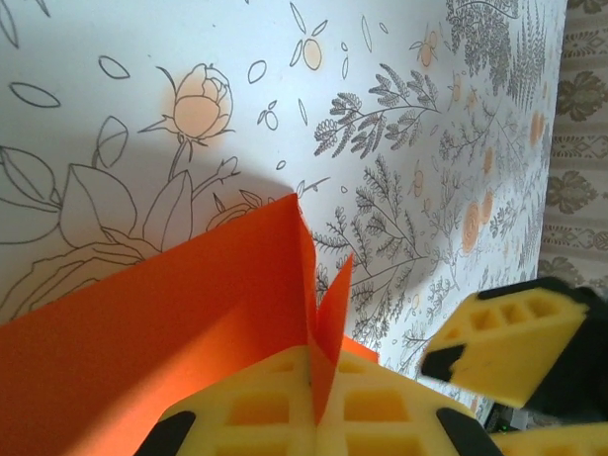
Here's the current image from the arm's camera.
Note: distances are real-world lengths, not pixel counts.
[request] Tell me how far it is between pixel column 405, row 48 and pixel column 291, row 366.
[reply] roughly 5.8 in
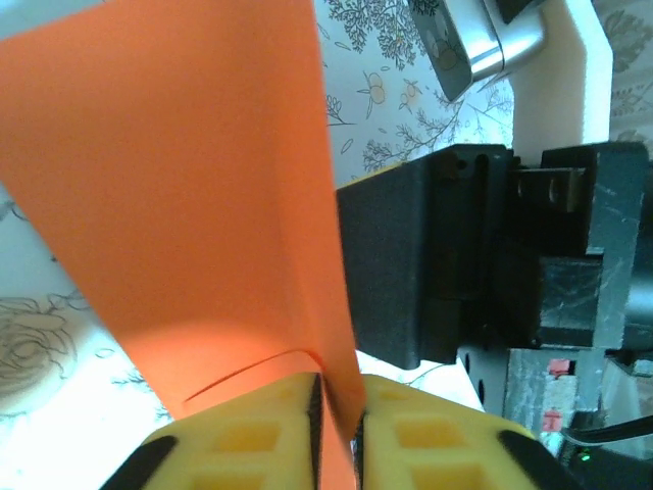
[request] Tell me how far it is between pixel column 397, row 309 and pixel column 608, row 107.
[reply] roughly 2.9 in
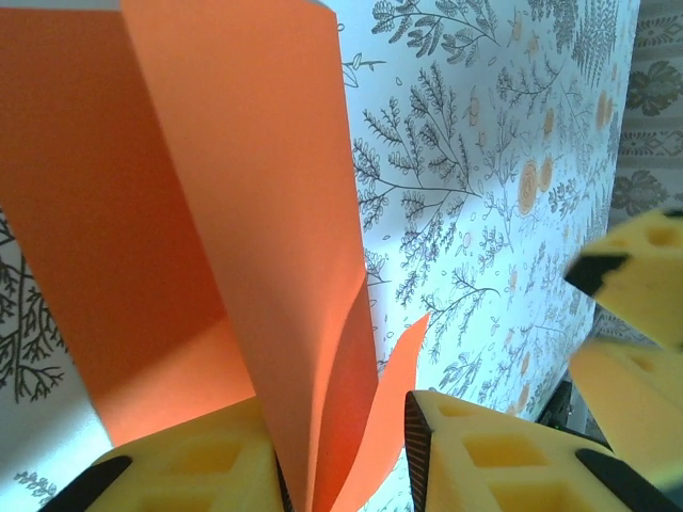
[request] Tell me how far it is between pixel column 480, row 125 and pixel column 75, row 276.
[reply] roughly 7.8 in
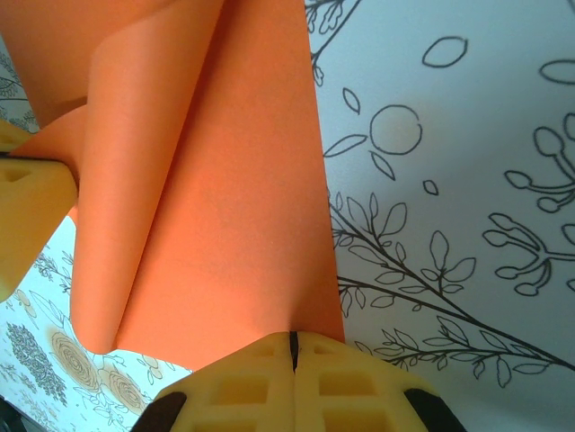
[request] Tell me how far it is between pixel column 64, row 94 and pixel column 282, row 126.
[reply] roughly 2.9 in
